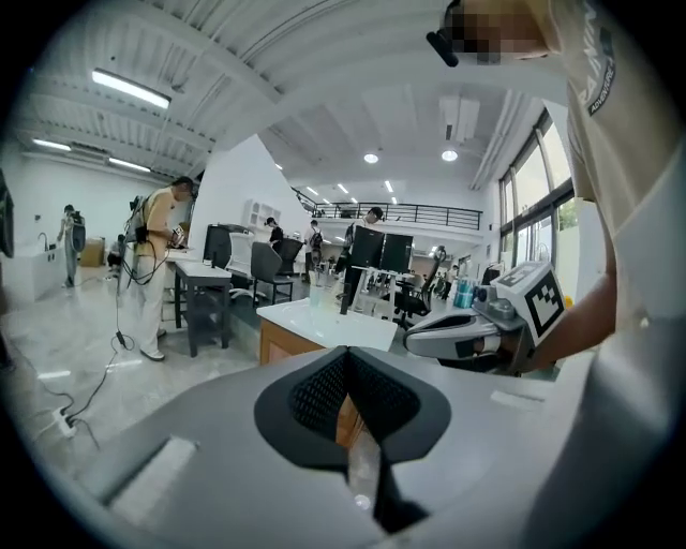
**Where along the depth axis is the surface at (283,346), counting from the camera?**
Around 25.9 in

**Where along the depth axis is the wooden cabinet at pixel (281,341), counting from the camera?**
Around 26.0 in

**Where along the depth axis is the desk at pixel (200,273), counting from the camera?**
Around 43.3 in

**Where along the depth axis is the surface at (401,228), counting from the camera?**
Around 224.7 in

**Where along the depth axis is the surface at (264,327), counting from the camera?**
Around 27.8 in

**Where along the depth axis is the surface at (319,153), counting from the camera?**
Around 243.3 in

